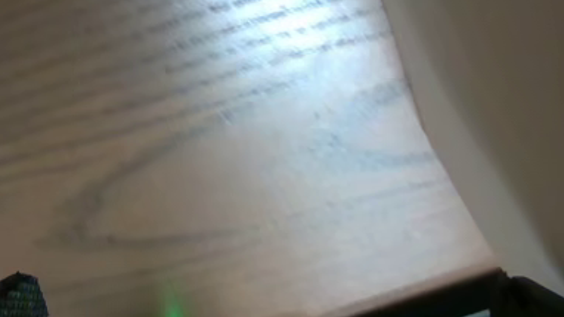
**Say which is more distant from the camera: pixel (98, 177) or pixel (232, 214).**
Pixel (232, 214).

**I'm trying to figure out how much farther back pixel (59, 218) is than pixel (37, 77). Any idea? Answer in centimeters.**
4.9cm.

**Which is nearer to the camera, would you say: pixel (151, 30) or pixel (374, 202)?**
Pixel (151, 30).

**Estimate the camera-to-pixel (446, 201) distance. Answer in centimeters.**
23.7cm.

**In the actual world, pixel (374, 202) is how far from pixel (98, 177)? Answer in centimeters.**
12.2cm.

